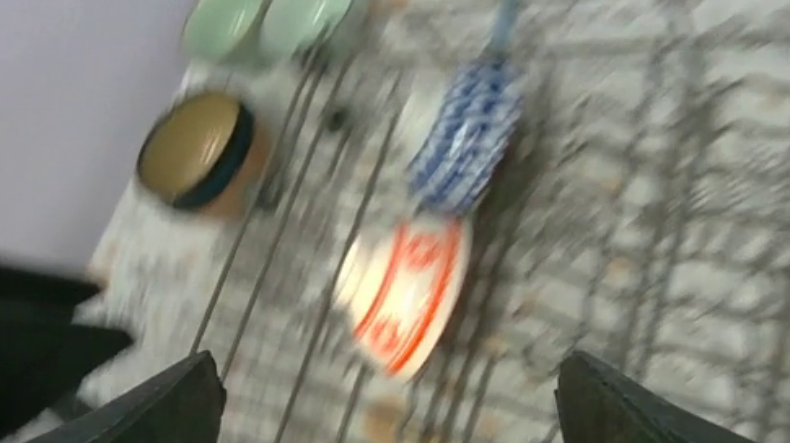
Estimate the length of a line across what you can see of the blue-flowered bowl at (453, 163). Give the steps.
Real size ≈ 4.7 cm
Edges: (437, 120), (502, 154)
Apparent size = √((502 - 437)² + (154 - 120)²) = 73 px
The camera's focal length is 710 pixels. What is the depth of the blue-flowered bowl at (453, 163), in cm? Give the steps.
Distance = focal length × real size / apparent size = 710 × 4.7 / 73 = 45.7 cm
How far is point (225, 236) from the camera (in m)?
0.674
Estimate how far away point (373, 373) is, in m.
0.524
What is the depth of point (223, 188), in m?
0.600
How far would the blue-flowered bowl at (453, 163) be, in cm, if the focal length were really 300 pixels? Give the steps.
Distance = focal length × real size / apparent size = 300 × 4.7 / 73 = 19.3 cm
